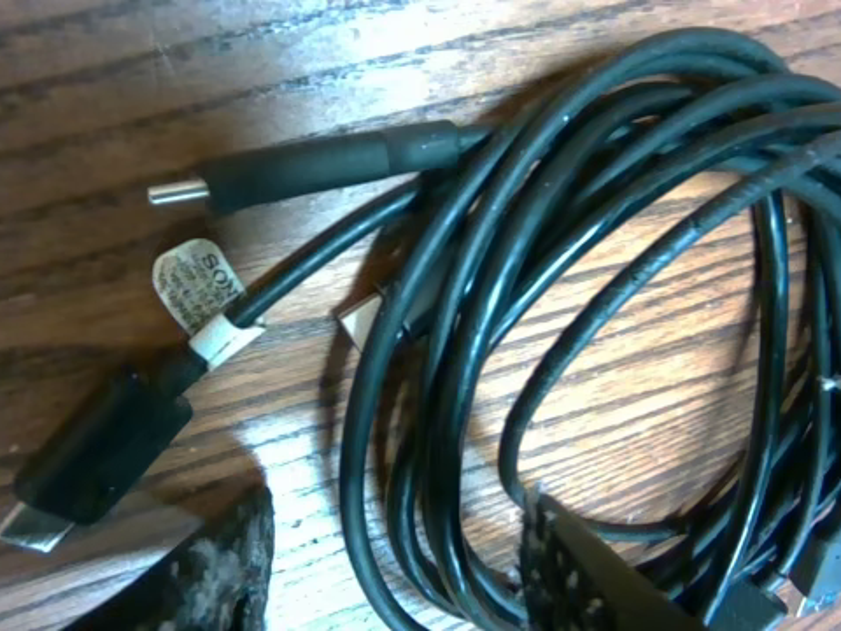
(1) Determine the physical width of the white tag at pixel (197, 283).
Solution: 1.0 cm
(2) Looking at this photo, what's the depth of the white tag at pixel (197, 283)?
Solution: 8.0 cm
